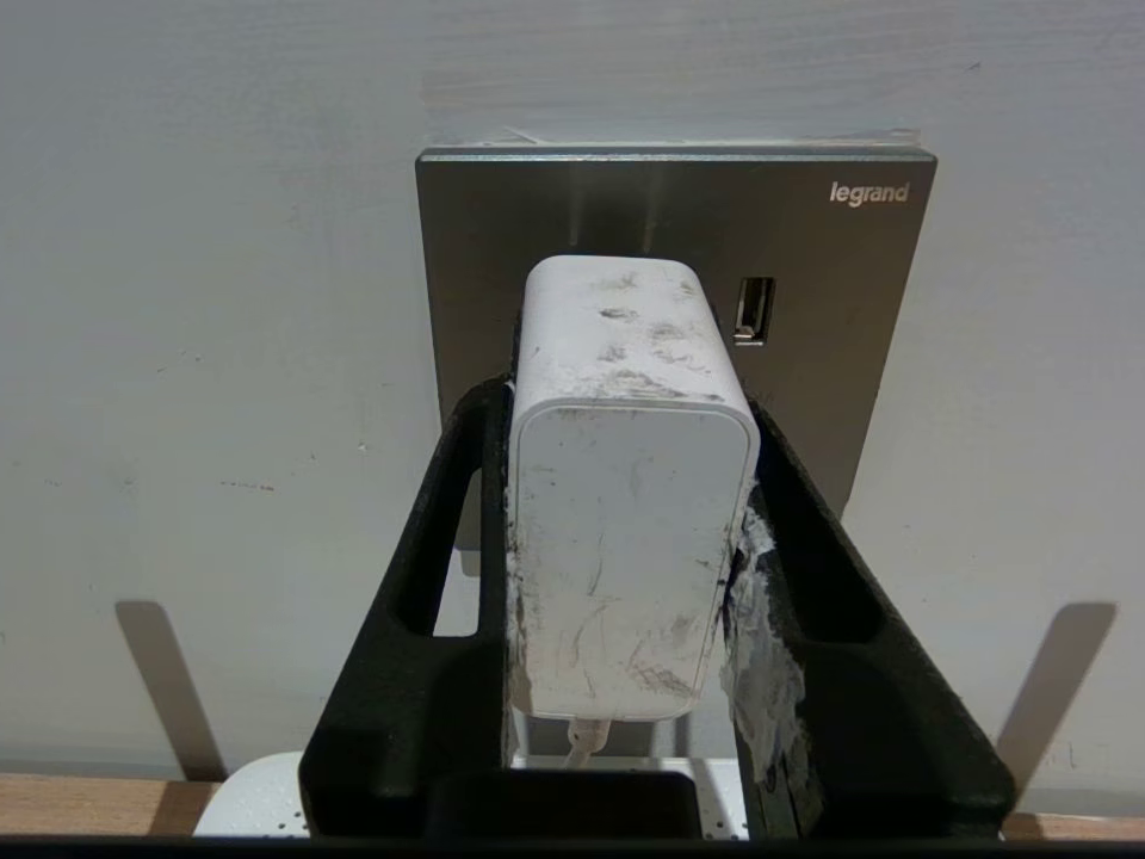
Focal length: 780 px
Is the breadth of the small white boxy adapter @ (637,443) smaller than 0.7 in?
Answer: nope
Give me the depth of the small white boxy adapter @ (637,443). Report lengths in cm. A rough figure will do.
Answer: The small white boxy adapter @ (637,443) lies at roughly 9 cm from the camera.
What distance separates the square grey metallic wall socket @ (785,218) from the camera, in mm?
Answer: The distance from the camera to the square grey metallic wall socket @ (785,218) is 128 mm.
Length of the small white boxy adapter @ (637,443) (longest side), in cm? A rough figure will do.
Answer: The longest visible dimension of the small white boxy adapter @ (637,443) is 7 cm.
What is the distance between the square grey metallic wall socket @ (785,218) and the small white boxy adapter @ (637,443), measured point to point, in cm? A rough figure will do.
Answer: Between the square grey metallic wall socket @ (785,218) and the small white boxy adapter @ (637,443), the distance is 6 cm.
